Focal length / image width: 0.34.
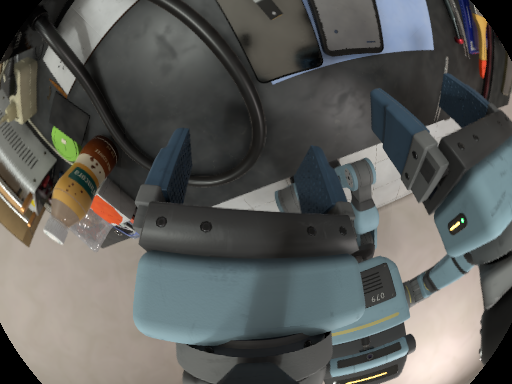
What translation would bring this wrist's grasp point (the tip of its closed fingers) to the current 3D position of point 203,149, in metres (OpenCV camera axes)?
(-0.061, -0.025, 0.079)

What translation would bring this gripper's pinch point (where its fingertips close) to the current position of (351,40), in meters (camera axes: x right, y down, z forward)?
(0.098, -0.118, -0.025)

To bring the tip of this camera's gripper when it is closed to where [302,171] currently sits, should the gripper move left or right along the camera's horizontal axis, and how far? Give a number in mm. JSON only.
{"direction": "right", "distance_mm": 43}

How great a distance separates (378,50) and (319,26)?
72 mm

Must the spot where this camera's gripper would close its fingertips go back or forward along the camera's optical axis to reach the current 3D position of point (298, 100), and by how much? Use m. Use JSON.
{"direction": "forward", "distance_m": 0.037}

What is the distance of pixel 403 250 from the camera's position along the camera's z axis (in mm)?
1337

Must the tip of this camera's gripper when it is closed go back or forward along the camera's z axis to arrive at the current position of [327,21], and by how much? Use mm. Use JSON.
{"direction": "back", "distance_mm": 36}

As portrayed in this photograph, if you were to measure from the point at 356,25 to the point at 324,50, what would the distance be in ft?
0.16

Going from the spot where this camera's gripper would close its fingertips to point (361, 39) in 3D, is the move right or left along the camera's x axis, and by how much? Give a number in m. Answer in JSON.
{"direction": "right", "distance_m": 0.110}

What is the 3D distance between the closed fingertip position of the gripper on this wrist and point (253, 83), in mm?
76

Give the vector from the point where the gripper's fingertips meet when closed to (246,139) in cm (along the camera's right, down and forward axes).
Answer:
(-0.6, -3.5, 7.3)

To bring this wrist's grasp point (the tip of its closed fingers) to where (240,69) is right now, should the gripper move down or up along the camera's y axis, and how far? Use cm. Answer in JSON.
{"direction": "up", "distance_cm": 8.0}

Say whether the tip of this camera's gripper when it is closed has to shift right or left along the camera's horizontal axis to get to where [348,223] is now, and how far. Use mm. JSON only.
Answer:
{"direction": "right", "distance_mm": 51}

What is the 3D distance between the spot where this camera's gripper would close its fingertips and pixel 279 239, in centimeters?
8.0

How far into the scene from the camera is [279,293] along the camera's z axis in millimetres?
52

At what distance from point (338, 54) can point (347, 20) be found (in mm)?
40

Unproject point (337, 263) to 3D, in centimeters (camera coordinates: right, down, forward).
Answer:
(3.4, 3.0, 6.3)

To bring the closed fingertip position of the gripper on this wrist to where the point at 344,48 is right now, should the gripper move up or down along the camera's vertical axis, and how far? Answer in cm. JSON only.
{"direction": "up", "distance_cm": 11.1}

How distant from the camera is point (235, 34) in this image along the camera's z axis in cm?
10.9

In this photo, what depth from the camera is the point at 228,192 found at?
0.27 meters
